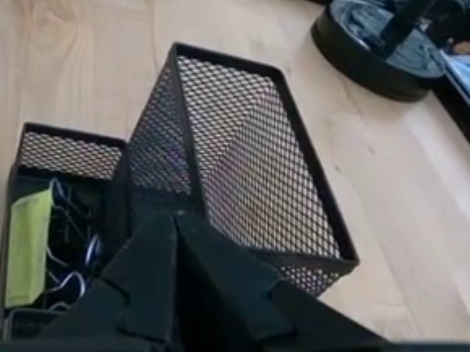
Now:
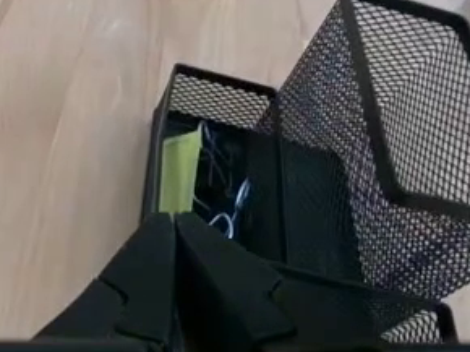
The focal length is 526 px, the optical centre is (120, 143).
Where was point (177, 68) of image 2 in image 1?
[27, 127]
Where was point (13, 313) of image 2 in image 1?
out of view
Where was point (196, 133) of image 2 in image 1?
[47, 191]
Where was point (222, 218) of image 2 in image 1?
[74, 277]
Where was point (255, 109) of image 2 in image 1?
[109, 160]
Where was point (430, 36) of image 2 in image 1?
[251, 87]
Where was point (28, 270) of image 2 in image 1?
out of view
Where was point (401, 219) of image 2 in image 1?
hidden
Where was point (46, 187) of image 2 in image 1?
out of view
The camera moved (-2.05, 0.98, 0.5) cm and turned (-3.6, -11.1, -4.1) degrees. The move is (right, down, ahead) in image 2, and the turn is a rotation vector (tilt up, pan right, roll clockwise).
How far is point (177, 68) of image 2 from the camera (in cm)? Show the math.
In image 1: (27, 127)
Lens distortion: small
Without the rotation = (27, 127) rotated by (3.6, 11.1, 4.1) degrees = (132, 91)
Parallax in x = 132 - 177 = -45 px
Pixels from centre = 132 - 120 = 12 px
Depth = (focal length * move right - pixels from centre * move ahead) / parallax = (526 * (-2.05) - 12 * 0.5) / (-45) = (-1078.3 - 6) / (-45) = -1084.3 / (-45) = 24.1 cm
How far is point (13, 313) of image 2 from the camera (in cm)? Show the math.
In image 1: out of view, so can't triangulate
Estimated depth: about 19.6 cm
